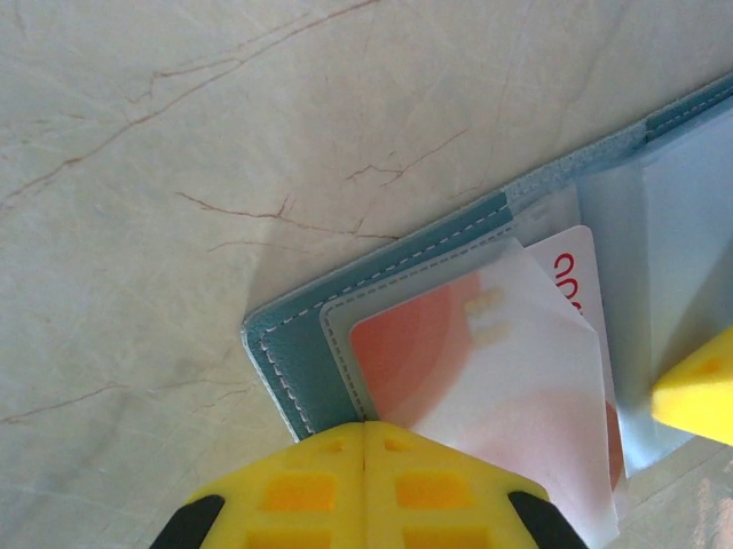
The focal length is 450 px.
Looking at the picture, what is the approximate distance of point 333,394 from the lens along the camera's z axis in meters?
0.086

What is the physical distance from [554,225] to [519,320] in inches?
0.92

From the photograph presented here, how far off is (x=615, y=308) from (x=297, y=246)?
0.272 ft

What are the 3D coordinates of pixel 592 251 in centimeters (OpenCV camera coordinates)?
(5.5, -0.6, 10.6)

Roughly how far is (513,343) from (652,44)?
0.077 m

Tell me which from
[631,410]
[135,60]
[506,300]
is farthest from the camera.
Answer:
[631,410]

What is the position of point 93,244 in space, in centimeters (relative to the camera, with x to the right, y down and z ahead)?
(-4.0, -0.5, 6.7)

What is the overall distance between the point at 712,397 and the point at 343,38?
0.396ft

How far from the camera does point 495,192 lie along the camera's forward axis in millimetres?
94

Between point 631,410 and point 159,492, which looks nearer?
point 159,492

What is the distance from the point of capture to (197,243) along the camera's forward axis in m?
0.073

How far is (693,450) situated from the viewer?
159 mm

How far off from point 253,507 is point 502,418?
0.057 meters

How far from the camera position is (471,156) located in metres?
0.090

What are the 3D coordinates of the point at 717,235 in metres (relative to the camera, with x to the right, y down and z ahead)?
(0.098, -0.011, 0.122)

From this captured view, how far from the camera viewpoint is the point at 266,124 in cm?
7.2

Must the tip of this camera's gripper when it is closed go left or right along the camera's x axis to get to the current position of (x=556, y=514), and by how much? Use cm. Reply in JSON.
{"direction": "right", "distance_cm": 2.5}

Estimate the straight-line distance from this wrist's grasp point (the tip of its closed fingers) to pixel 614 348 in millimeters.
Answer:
69

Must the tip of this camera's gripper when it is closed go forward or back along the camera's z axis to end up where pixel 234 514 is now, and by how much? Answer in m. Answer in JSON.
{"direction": "back", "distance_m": 0.034}

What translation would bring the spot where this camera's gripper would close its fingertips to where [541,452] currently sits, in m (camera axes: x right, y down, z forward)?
(0.040, 0.005, 0.008)

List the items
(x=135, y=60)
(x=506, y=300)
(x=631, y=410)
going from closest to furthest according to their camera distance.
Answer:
(x=135, y=60) < (x=506, y=300) < (x=631, y=410)

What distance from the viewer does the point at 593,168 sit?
3.97 inches

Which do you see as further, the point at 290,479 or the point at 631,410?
the point at 631,410

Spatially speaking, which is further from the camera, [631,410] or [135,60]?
[631,410]

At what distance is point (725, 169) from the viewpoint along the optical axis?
0.117 meters

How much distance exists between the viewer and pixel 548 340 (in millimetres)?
94

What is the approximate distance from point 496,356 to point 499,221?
2.8 cm
